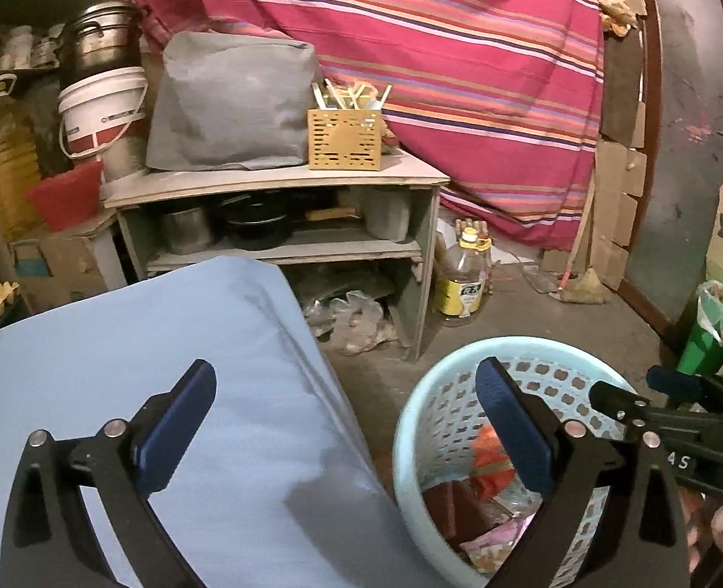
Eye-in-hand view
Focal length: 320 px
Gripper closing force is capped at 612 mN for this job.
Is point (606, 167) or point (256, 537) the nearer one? That would be point (256, 537).
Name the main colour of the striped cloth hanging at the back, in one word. Pink
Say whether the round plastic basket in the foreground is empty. No, there are some items inside it.
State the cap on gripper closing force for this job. 612 mN
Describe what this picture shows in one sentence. A cluttered room with a blue-covered surface, a light blue plastic basket, a low shelf unit holding pots and other items, and a striped cloth hanging on the wall, with black gripper parts in the foreground.
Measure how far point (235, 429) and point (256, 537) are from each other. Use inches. 3.5 inches
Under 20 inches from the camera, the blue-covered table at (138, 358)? yes
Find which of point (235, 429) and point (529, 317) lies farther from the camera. Point (529, 317), by depth.
